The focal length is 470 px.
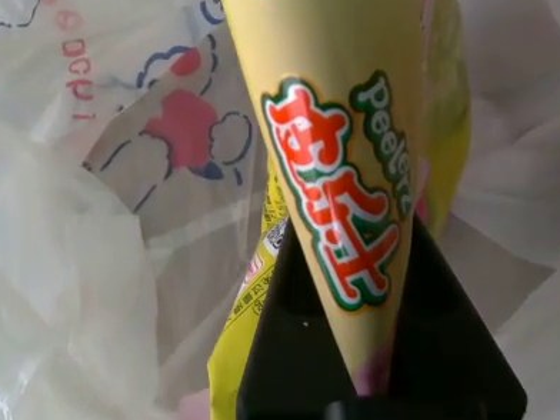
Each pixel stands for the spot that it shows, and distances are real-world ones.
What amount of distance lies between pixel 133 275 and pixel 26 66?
0.11 meters

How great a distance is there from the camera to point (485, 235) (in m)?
0.19

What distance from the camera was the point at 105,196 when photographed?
23.9 cm

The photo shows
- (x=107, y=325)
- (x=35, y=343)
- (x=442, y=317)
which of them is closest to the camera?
(x=442, y=317)

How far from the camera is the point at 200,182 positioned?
231mm

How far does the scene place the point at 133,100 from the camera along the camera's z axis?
9.50 inches

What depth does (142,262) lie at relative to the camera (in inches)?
8.92

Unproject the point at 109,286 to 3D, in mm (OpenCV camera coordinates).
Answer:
(-77, 34, 215)

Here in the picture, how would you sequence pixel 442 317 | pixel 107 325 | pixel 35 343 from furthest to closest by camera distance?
pixel 107 325 → pixel 35 343 → pixel 442 317

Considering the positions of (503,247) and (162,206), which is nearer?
(503,247)

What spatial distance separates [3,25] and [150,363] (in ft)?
0.51

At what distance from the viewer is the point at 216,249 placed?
22.3 cm

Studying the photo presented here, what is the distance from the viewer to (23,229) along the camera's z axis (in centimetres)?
21.1

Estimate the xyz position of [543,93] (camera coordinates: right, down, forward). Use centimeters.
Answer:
(10.6, -4.7, 17.9)

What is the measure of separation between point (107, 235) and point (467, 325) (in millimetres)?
190

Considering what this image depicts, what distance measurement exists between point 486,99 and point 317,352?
0.533 ft

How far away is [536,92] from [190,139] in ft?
0.52

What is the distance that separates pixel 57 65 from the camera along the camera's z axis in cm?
21.7

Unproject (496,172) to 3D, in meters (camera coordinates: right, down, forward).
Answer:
(0.090, -0.016, 0.188)

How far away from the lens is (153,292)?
220 millimetres

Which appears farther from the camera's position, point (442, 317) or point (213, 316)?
point (213, 316)

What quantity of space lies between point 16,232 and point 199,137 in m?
0.09
